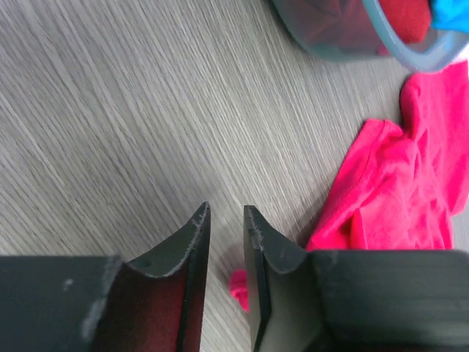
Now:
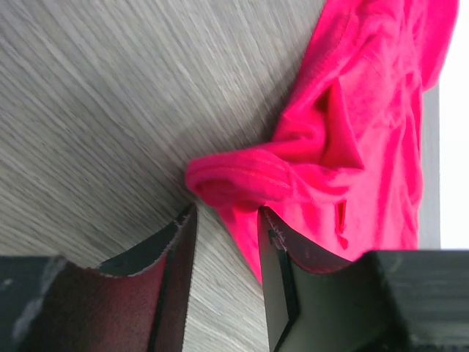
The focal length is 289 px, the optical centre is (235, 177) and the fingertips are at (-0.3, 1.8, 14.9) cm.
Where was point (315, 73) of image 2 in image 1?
[339, 205]
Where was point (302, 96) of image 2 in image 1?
[327, 224]
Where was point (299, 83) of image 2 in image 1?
[326, 210]
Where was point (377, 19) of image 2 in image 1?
[391, 163]
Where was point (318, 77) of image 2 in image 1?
[341, 208]
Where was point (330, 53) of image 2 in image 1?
[352, 189]
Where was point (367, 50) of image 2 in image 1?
[383, 188]
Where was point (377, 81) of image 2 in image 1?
[393, 213]
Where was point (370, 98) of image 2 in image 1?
[388, 227]
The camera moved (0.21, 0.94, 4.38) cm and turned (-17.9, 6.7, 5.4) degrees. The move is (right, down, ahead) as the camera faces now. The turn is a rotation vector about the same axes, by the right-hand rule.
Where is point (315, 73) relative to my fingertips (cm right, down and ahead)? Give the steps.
In image 1: (339, 205)
Lens distortion: small
With the camera's turn undone = (339, 205) rotated by (17.9, -6.7, -5.4) degrees = (302, 106)
Parallax in y = 106 - 73 = 33 px
Pixels from centre = 106 - 177 = -71 px
Depth = (focal length · move down - pixels from centre · move ahead) / parallax = (289 · 0.94 - (-71) · 4.38) / 33 = (271.66 - (-310.98)) / 33 = 582.64 / 33 = 17.7 cm
Right of the camera = (x - centre x) · depth / focal length = (315 - 235) · 17.7 / 289 = 4.9 cm
Down from the camera = (y - centre y) · depth / focal length = (73 - 177) · 17.7 / 289 = -6.4 cm
Offset = (right, down, depth) - fingertips = (4.9, -6.4, 17.7) - (-0.3, 1.8, 14.9) = (5.2, -8.2, 2.8) cm
Would the fingertips close on that exact spot? no
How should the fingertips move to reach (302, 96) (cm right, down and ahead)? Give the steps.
In image 1: (327, 224)
Lens distortion: small
With the camera's turn undone = (327, 224) rotated by (17.9, -6.7, -5.4) degrees = (291, 126)
Parallax in y = 126 - 96 = 30 px
Pixels from centre = 126 - 177 = -51 px
Depth = (focal length · move down - pixels from centre · move ahead) / parallax = (289 · 0.94 - (-51) · 4.38) / 30 = (271.66 - (-223.38)) / 30 = 495.04 / 30 = 16.5 cm
Right of the camera = (x - centre x) · depth / focal length = (302 - 235) · 16.5 / 289 = 3.8 cm
Down from the camera = (y - centre y) · depth / focal length = (96 - 177) · 16.5 / 289 = -4.6 cm
Offset = (right, down, depth) - fingertips = (3.8, -4.6, 16.5) - (-0.3, 1.8, 14.9) = (4.1, -6.4, 1.6) cm
Would the fingertips close on that exact spot? no
